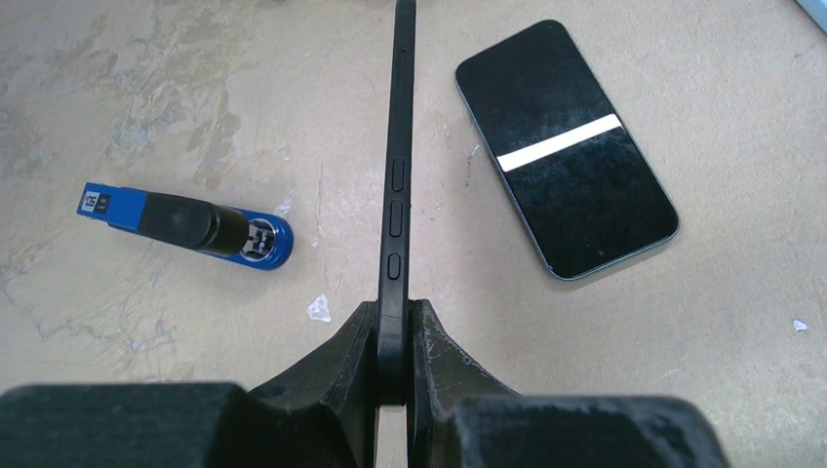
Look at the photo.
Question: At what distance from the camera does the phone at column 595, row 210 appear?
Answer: 22.0 centimeters

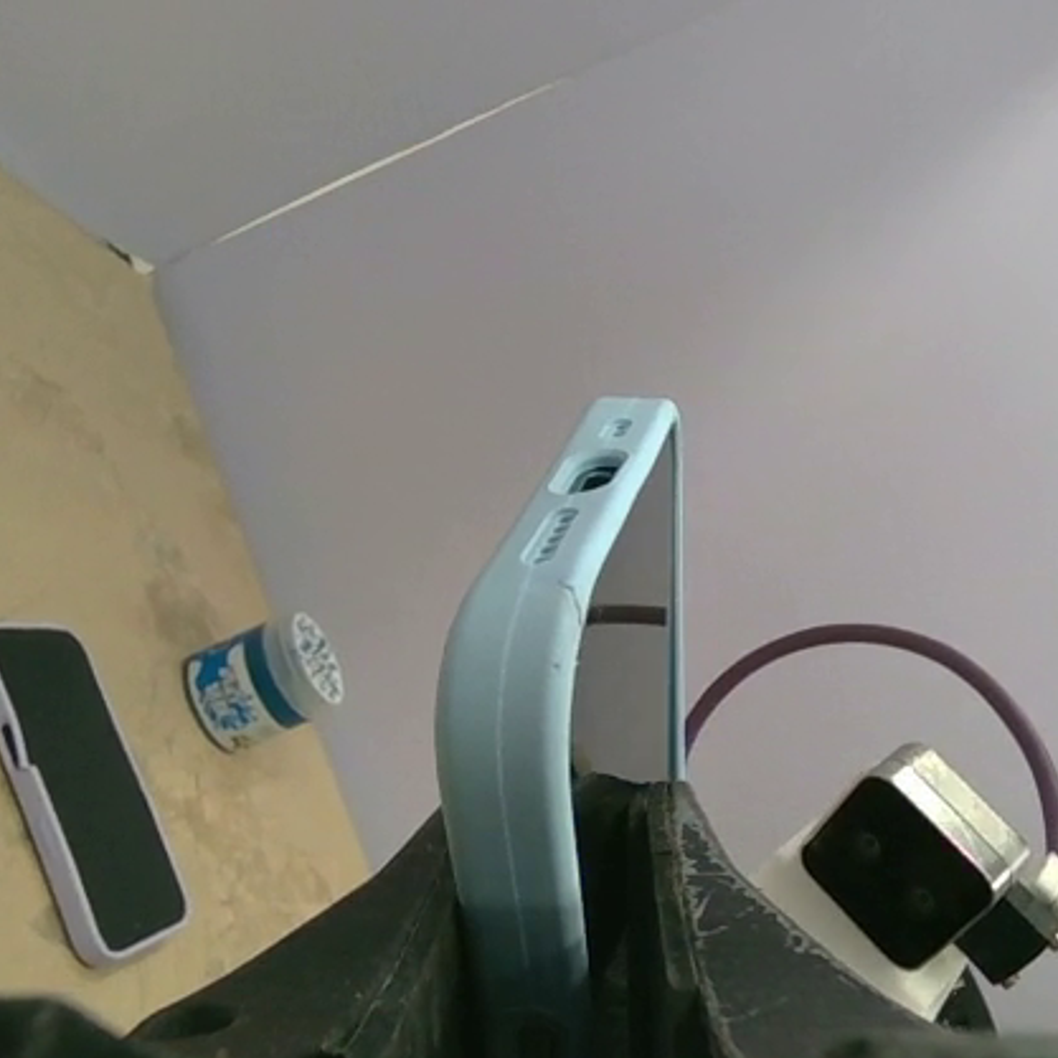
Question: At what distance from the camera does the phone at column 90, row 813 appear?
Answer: 46.4 centimeters

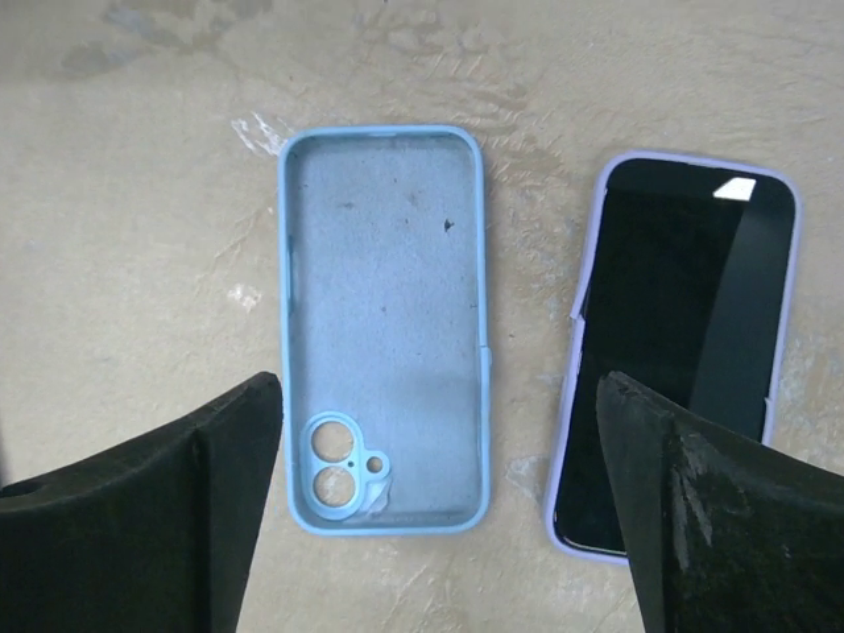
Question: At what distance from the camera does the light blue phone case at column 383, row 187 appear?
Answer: 21.8 centimeters

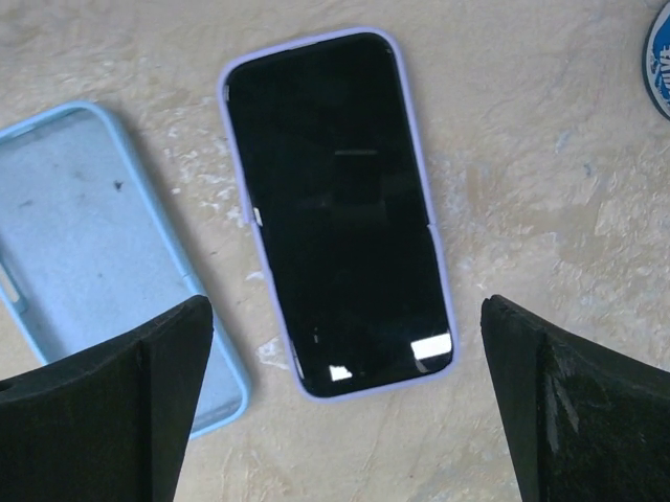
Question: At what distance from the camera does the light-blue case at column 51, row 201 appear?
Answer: 19.2 centimeters

